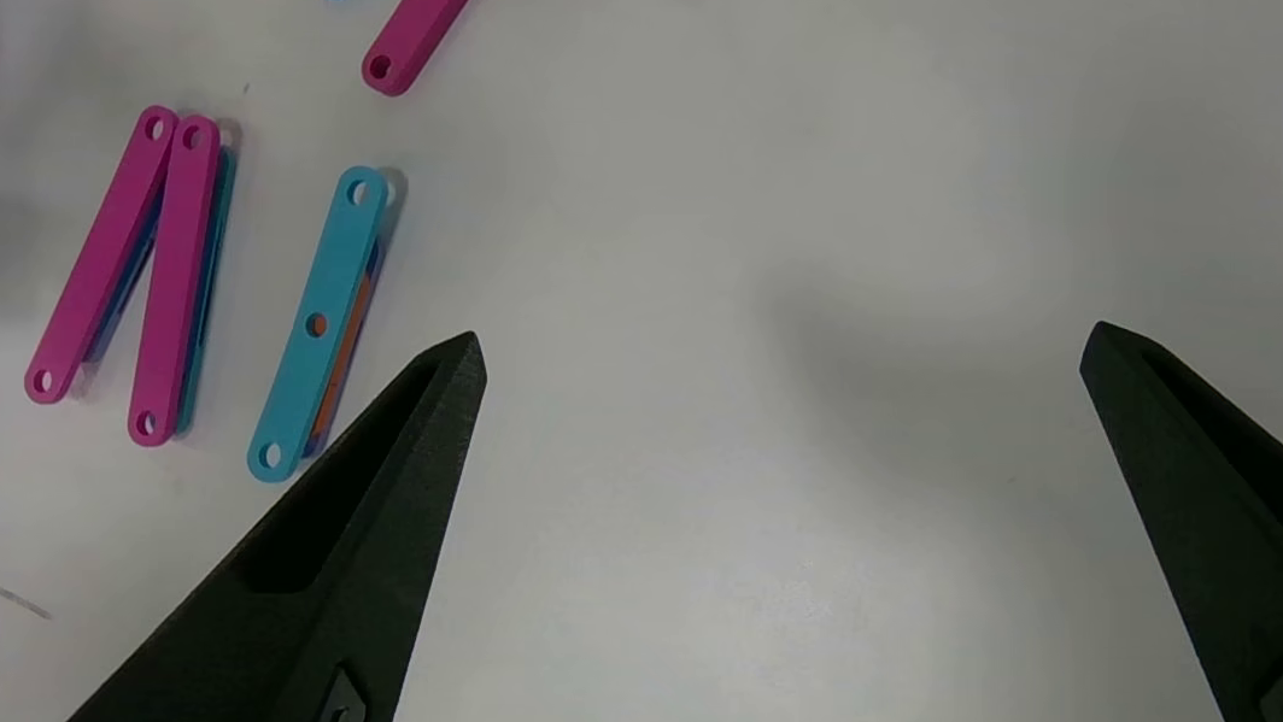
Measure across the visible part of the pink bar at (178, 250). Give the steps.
Physical size ~ 12.8 cm
Edges: (149, 445), (199, 116)
Size in pixels = sqrt((199 - 149)**2 + (445 - 116)**2) = 333 px
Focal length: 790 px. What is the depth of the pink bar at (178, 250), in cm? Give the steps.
Distance from the camera = focal length * physical size / size in pixels = 790 * 12.8 / 333 = 30.4 cm
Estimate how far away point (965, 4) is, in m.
0.24
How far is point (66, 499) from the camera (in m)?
0.32
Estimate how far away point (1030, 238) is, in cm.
23.3
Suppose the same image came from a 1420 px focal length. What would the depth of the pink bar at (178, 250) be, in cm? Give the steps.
Distance from the camera = focal length * physical size / size in pixels = 1420 * 12.8 / 333 = 54.6 cm
